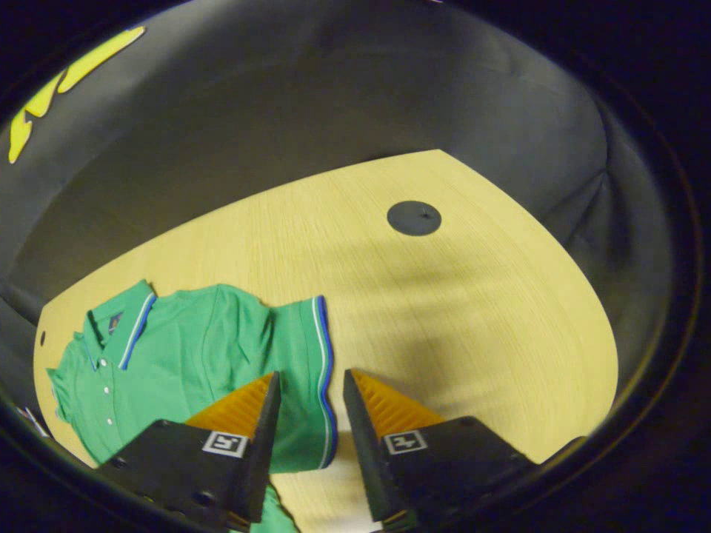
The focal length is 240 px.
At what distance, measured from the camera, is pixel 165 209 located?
23.4 cm

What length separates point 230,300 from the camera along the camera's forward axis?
0.593 ft

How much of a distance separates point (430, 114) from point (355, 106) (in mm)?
106

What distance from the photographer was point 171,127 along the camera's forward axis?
148 millimetres

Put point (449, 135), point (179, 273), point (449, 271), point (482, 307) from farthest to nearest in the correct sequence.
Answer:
point (449, 135) → point (179, 273) → point (449, 271) → point (482, 307)

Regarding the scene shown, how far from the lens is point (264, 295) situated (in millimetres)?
185

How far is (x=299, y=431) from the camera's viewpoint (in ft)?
0.376

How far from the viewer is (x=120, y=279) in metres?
0.219

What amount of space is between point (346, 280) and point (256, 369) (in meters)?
0.103

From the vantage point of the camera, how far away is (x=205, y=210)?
268 millimetres

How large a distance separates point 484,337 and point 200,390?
0.706ft

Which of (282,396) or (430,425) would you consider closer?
(430,425)

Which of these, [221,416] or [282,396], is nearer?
[221,416]

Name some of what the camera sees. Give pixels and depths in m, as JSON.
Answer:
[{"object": "round dark grommet", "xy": [414, 218], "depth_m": 0.222}, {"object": "table", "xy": [428, 312], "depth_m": 0.164}, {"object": "shirt", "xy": [184, 355], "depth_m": 0.144}, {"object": "sleeve", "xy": [309, 370], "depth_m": 0.144}]

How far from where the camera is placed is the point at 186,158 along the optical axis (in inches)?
7.48

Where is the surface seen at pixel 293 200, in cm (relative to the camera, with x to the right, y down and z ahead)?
(-6.9, -8.7, 26.0)

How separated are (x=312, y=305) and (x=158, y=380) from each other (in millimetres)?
161

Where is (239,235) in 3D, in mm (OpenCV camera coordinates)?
(-125, -40, 235)
